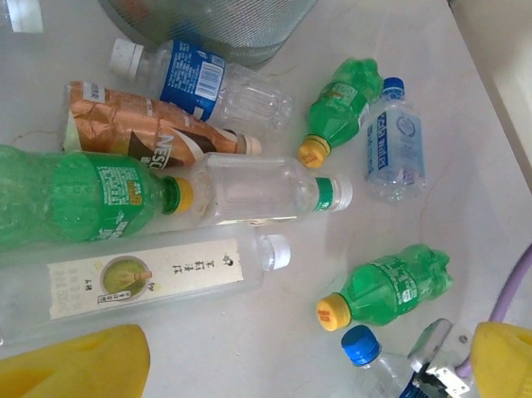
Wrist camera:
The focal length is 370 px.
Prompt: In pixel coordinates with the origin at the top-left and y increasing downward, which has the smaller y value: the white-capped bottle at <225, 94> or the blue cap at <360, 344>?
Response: the white-capped bottle

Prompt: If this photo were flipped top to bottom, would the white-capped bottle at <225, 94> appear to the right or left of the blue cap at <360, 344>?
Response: left

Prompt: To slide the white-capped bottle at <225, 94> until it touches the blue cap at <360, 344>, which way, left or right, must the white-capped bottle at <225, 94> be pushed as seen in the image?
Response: right

